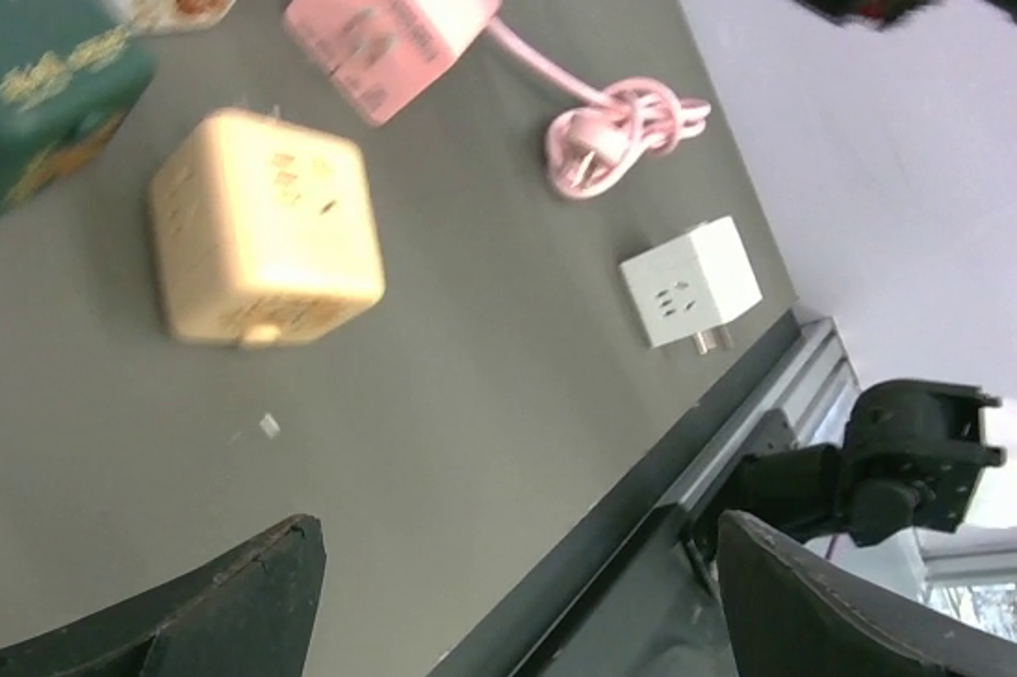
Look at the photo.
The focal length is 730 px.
If the robot grabbed at the view's centre and missed the socket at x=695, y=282, on which side of the socket did that attempt land, right or left?
Answer: left
Which way, left or right, should you tell someone standing behind the camera and facing the same way to turn so the socket is straight ahead?
Answer: right
Which fits the blank to make this true, closer to or farther from: 'the socket is ___ the camera than the dark green cube at x=26, y=78'?
Answer: farther from
With a depth crop keeping only points farther than some threshold, which of the socket or the dark green cube at x=26, y=78 could be kept while the other is removed?
Answer: the socket
